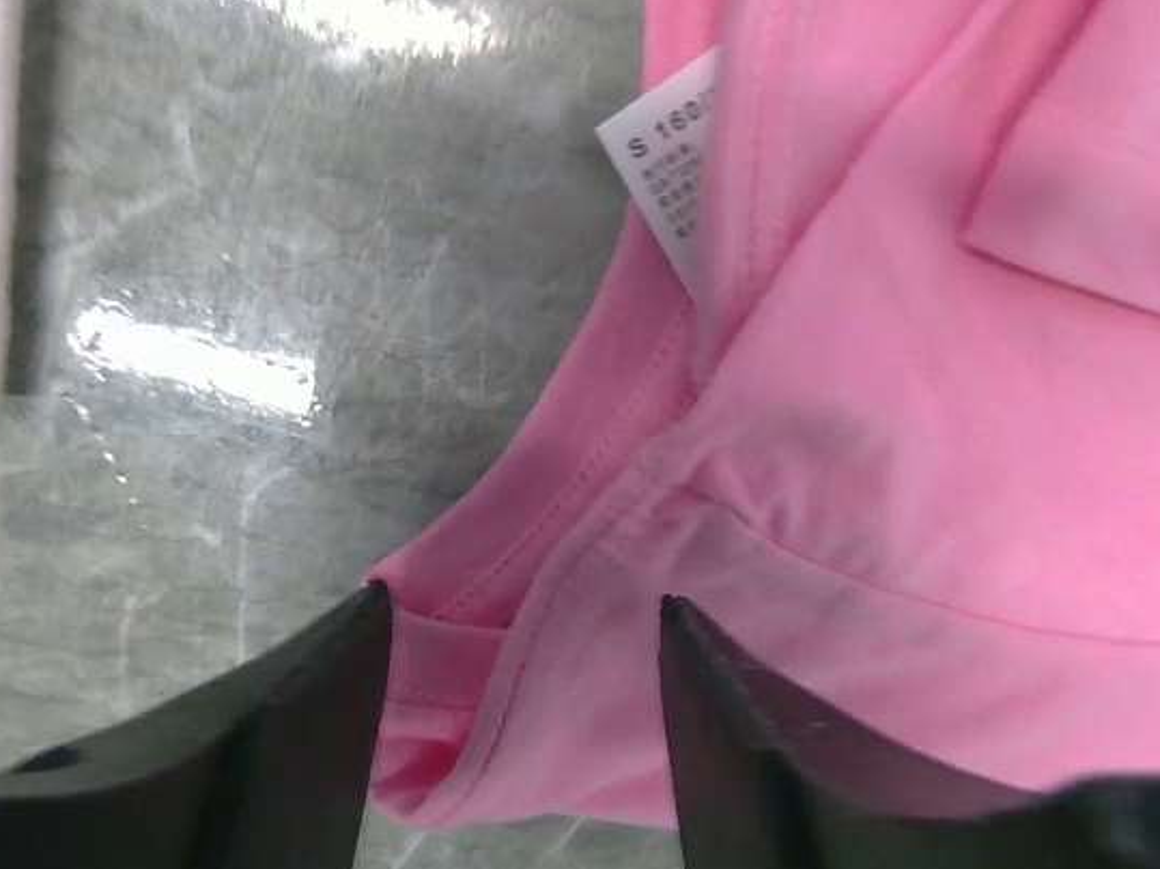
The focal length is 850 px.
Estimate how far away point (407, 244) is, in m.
0.141
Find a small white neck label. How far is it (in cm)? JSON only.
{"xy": [653, 138], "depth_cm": 13.4}
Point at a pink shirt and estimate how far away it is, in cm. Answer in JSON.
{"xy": [935, 439], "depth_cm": 15.2}
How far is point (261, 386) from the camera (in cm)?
14.9
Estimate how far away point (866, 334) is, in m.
0.144
